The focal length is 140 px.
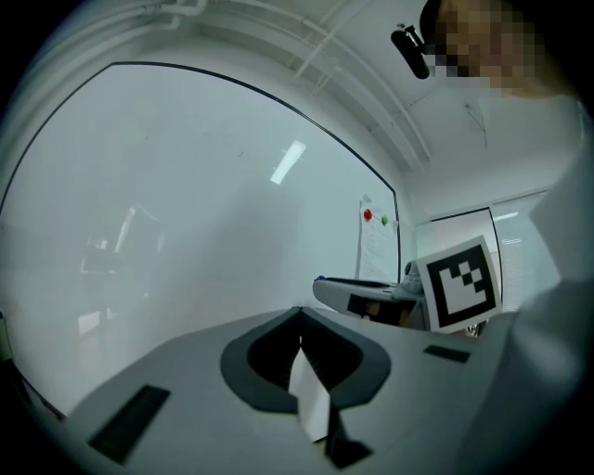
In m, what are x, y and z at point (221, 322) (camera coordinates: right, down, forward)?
(-0.102, 0.112, 0.154)

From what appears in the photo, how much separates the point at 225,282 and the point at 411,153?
289.6 centimetres

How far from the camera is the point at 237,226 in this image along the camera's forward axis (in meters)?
0.19

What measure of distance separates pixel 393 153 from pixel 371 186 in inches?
99.45

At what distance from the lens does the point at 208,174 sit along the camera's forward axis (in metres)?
0.18

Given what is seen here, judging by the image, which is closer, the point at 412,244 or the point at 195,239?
the point at 195,239

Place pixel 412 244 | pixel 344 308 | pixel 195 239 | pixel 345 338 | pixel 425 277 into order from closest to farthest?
pixel 345 338 < pixel 425 277 < pixel 344 308 < pixel 195 239 < pixel 412 244

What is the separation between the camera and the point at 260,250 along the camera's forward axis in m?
0.20

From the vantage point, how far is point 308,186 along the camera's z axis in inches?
10.89

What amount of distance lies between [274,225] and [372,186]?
0.39 m

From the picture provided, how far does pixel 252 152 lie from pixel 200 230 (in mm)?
165

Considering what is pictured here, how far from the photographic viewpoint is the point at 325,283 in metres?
0.17

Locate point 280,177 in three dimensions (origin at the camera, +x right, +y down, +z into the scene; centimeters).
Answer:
(-3.3, -11.2, 24.6)

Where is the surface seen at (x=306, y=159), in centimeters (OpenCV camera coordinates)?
(1.8, -17.7, 29.0)

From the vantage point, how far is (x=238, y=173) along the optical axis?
0.21 m

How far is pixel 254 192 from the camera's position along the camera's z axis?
8.46 inches

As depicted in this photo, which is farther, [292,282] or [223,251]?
[292,282]

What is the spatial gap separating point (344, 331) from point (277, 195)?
0.22m

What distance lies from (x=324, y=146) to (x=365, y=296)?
372 millimetres

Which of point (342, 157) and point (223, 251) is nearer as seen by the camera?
point (223, 251)

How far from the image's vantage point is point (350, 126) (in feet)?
4.63

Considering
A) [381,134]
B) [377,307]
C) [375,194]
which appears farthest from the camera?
[381,134]

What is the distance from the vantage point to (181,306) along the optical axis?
5.27 inches
